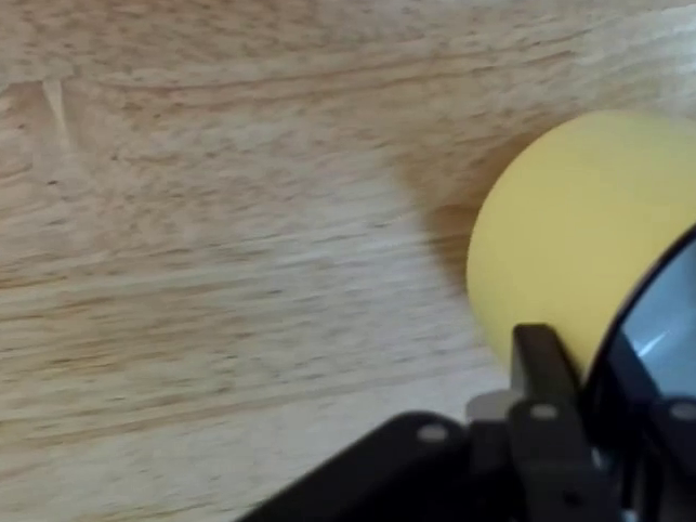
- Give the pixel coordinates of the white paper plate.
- I don't see any white paper plate in this image.
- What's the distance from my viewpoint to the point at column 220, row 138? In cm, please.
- 22.3 cm
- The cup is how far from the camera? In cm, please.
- 17.1 cm
